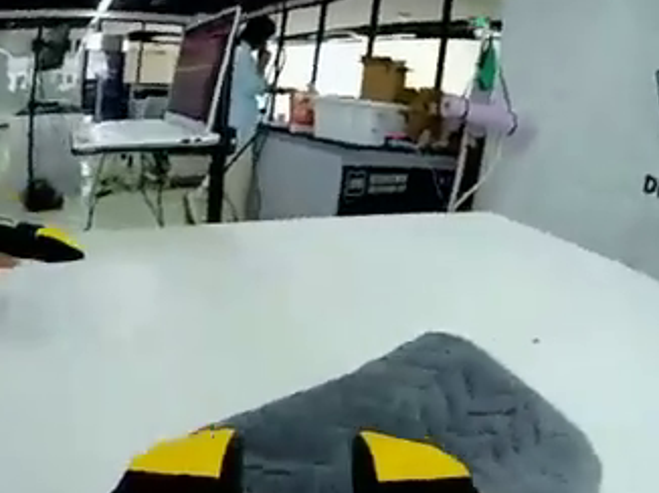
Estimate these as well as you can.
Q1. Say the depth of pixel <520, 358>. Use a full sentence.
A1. The range from the camera to pixel <520, 358> is 42.3 cm.

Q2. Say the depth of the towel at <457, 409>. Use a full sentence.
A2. The range from the camera to the towel at <457, 409> is 21.6 cm.

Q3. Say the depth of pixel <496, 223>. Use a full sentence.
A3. The range from the camera to pixel <496, 223> is 103.6 cm.

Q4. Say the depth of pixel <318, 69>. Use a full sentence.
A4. The range from the camera to pixel <318, 69> is 525.7 cm.

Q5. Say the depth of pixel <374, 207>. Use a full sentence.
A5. The range from the camera to pixel <374, 207> is 257.4 cm.

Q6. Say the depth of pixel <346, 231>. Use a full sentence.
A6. The range from the camera to pixel <346, 231> is 77.1 cm.

